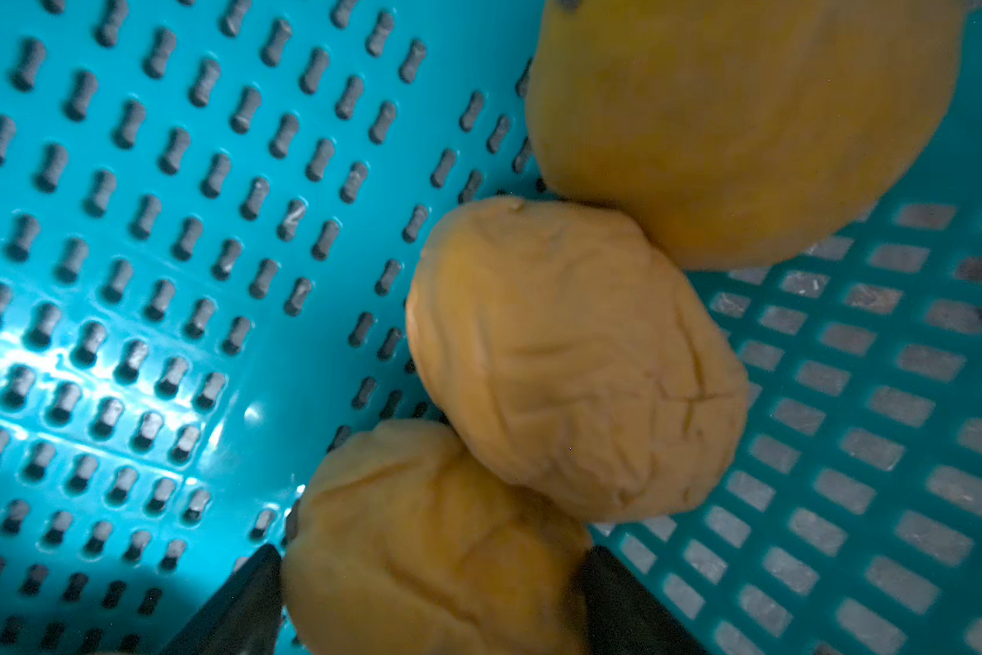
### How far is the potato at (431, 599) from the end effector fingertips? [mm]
Around 18 millimetres

